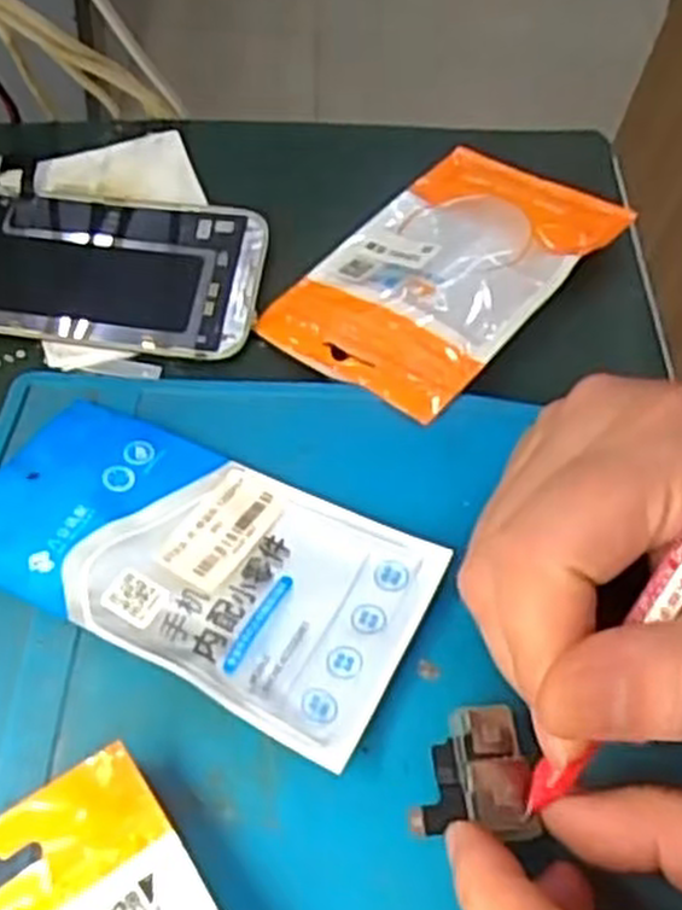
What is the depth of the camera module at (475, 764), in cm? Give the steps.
Edge pixels: (505, 705), (505, 841)
True size ≈ 3.2 cm
Apparent size = 841 - 705 = 136 px
Focal length ≈ 960 px
Distance = focal length * true size / apparent size = 960 * 3.2 / 136 = 22.6 cm
